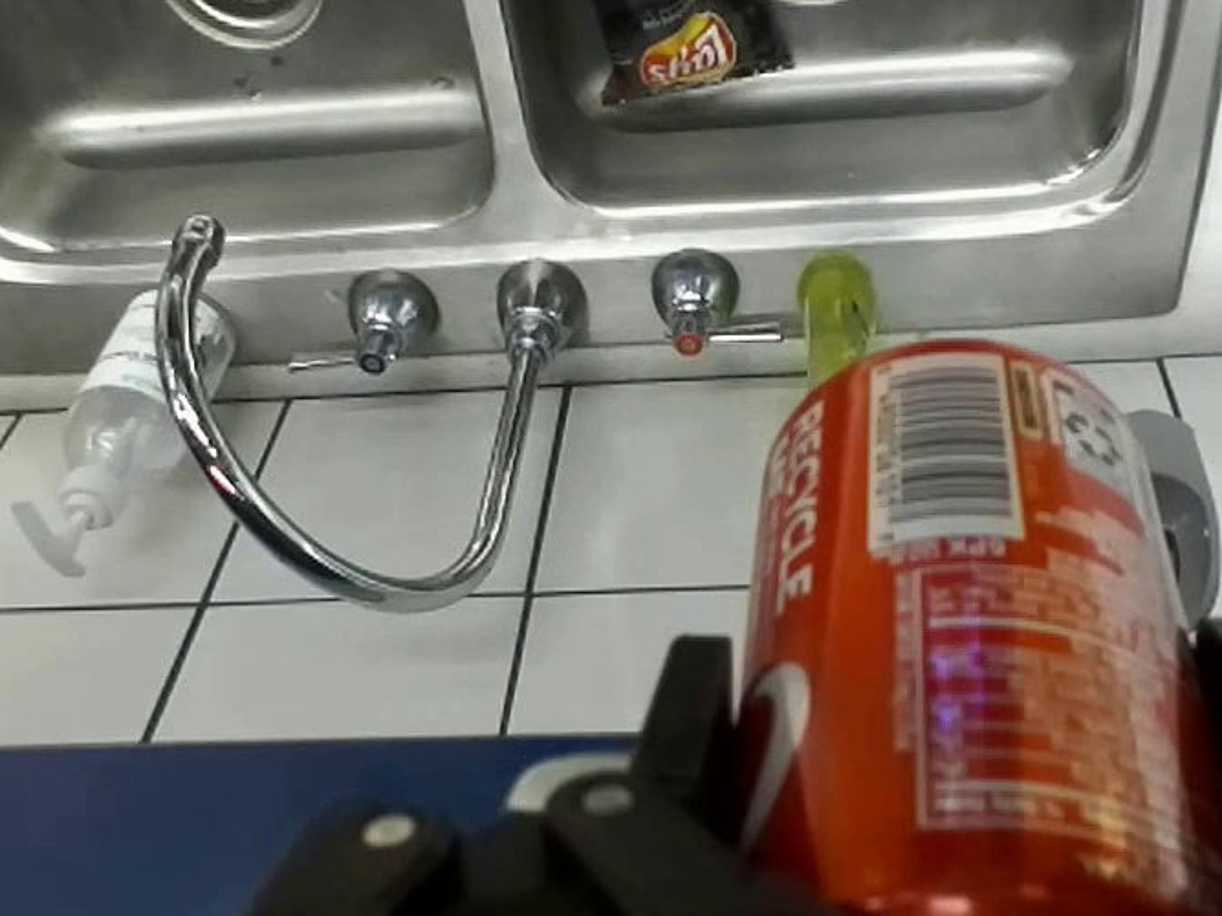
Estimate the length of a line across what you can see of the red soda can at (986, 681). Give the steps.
Real size ≈ 5.0 cm
Edges: (760, 729), (1190, 638)
Size in the image = √((1190 - 760)² + (729 - 638)²) = 440 px
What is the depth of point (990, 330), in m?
0.891
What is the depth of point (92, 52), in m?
0.912
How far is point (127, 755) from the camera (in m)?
0.292
